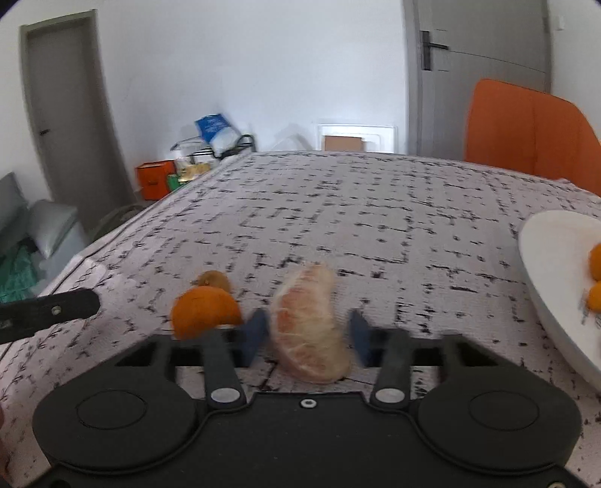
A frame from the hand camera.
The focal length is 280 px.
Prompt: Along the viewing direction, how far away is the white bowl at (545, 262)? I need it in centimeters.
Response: approximately 16.1 centimeters

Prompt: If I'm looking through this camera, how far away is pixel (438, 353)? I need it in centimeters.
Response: approximately 7.7 centimeters

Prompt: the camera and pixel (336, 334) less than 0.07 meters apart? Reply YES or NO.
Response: NO

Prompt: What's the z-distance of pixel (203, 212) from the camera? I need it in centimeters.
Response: approximately 31.3 centimeters

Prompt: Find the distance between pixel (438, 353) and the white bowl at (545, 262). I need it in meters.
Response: approximately 0.167 meters

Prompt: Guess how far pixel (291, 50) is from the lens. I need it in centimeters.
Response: approximately 137.3 centimeters

